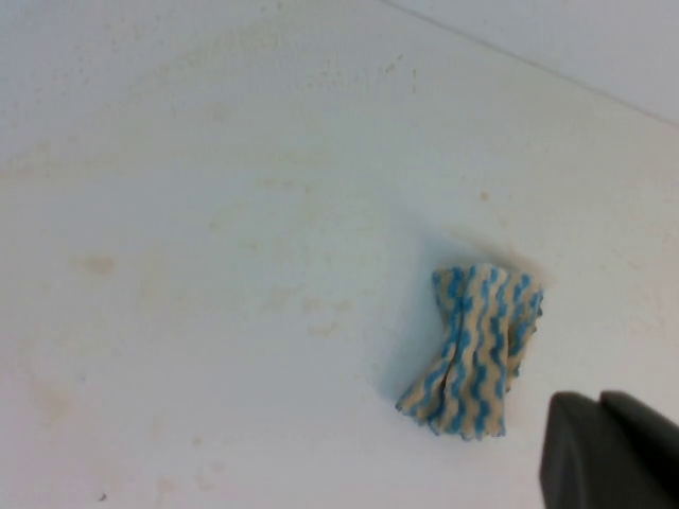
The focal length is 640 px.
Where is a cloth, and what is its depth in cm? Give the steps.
Location: (489, 302)
Opposite edges: (447, 433), (495, 266)
Apparent size = √((495 − 447)² + (433 − 266)²) = 174 px
True size ≈ 10.9 cm
Distance = focal length × true size ÷ apparent size = 640 × 10.9 ÷ 174 = 40.1 cm
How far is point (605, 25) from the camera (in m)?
0.427
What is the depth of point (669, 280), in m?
0.444
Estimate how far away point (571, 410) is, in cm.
10.4
